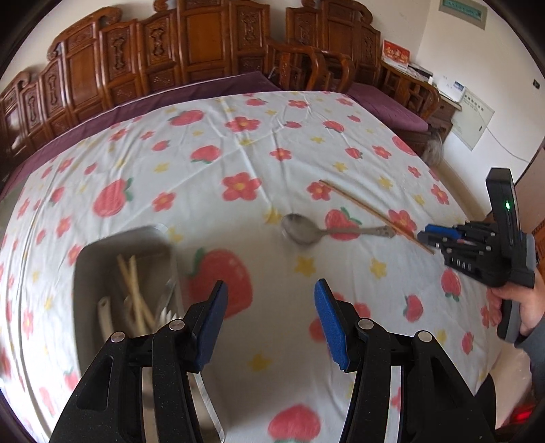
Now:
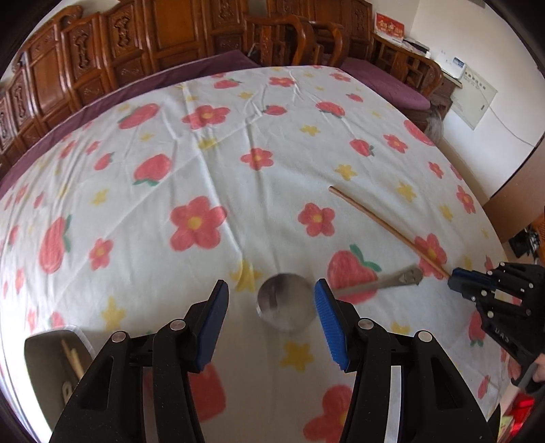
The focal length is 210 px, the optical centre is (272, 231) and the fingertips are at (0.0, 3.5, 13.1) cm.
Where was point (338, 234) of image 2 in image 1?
[333, 200]
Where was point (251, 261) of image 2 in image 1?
[277, 208]
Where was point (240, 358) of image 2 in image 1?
[266, 264]
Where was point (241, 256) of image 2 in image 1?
[270, 205]
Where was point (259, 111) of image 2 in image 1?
[281, 124]
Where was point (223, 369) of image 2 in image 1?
[253, 272]
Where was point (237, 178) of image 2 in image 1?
[267, 164]
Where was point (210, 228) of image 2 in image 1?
[250, 189]
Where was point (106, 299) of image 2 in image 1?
[167, 229]
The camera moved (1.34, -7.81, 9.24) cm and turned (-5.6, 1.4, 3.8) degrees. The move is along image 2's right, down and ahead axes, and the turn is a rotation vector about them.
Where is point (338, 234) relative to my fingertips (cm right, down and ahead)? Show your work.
In image 1: (333, 200)
Lens distortion: small
With the camera's turn undone = (333, 200) rotated by (5.6, -1.4, -3.8) degrees = (326, 175)
Parallax in y = 175 - 234 = -59 px
Pixels from centre = 175 - 231 = -56 px
Depth = (focal length * move down - pixels from centre * move ahead) / parallax = (210 * (-7.81) - (-56) * 9.24) / (-59) = (-1640.1 - (-517.44)) / (-59) = -1122.66 / (-59) = 19.0 cm
Right of the camera ≈ 6.2 cm
Down from the camera ≈ 0.2 cm
Offset = (right, down, depth) - fingertips = (6.2, 0.2, 19.0) - (0.0, 3.5, 13.1) = (6.2, -3.3, 5.9) cm
Between the fingers? no
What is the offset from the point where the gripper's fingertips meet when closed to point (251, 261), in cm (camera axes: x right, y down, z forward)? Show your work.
In image 1: (277, 208)
Lens distortion: small
With the camera's turn undone = (277, 208) rotated by (5.6, -1.4, -3.8) degrees = (270, 187)
Parallax in y = 187 - 261 = -74 px
Pixels from centre = 187 - 231 = -44 px
Depth = (focal length * move down - pixels from centre * move ahead) / parallax = (210 * (-7.81) - (-44) * 9.24) / (-74) = (-1640.1 - (-406.56)) / (-74) = -1233.54 / (-74) = 16.7 cm
Right of the camera = (x - centre x) * depth / focal length = (251 - 272) * 16.7 / 210 = -1.7 cm
Down from the camera = (y - centre y) * depth / focal length = (261 - 231) * 16.7 / 210 = 2.4 cm
Offset = (right, down, depth) - fingertips = (-1.7, 2.4, 16.7) - (0.0, 3.5, 13.1) = (-1.7, -1.1, 3.6) cm
Between the fingers? no
